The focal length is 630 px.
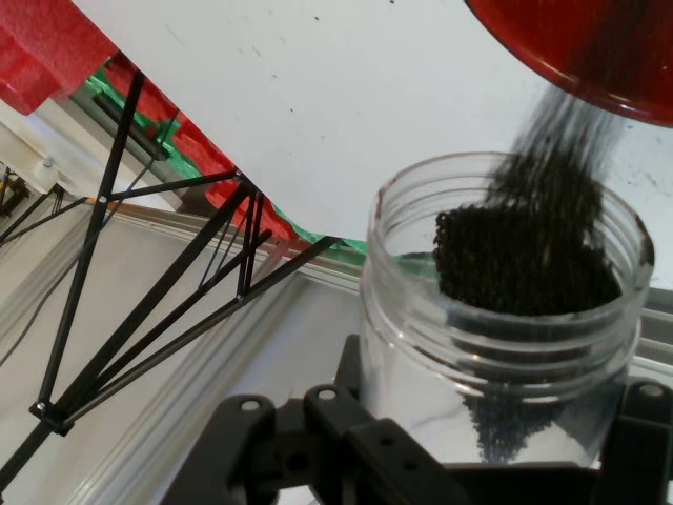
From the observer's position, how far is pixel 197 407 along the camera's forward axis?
1073mm

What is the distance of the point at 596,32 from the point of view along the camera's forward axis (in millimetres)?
231

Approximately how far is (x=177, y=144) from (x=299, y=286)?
32.7cm

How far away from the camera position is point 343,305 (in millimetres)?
1032

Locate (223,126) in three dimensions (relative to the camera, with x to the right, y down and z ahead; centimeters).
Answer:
(-12.4, -13.9, 70.0)

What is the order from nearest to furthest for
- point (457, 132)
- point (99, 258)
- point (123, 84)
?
point (457, 132) → point (123, 84) → point (99, 258)

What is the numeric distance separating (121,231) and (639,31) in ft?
7.113

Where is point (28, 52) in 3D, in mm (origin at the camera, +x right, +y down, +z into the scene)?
(-345, -226, 722)

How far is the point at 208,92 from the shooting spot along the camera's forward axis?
25.40 inches

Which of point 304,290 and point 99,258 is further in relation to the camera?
point 99,258

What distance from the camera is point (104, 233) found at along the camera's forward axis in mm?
2332

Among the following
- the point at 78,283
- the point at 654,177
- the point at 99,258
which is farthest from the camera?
the point at 99,258

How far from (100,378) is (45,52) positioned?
0.424 metres

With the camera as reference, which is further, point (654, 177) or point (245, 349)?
point (245, 349)

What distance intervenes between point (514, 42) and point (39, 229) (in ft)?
10.776

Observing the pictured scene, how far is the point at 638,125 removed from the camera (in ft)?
1.042

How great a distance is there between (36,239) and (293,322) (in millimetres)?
2414

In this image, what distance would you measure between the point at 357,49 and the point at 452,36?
8.5 centimetres

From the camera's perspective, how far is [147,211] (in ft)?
6.452

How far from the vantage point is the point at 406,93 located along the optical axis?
1.378 feet

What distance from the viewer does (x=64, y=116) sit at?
1.210 m

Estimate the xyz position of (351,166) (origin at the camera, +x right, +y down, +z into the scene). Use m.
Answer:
(0.014, -0.078, 0.571)

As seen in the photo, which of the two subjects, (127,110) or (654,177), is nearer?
(654,177)
